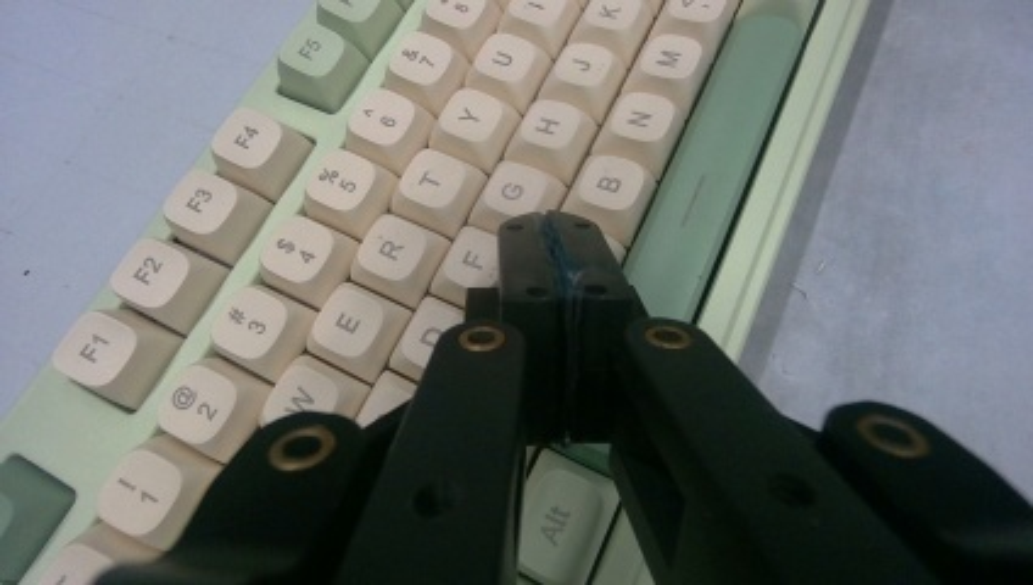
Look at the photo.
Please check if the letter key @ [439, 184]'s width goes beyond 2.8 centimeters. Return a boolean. False
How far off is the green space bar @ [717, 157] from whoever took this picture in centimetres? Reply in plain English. Close to 11.7 centimeters.
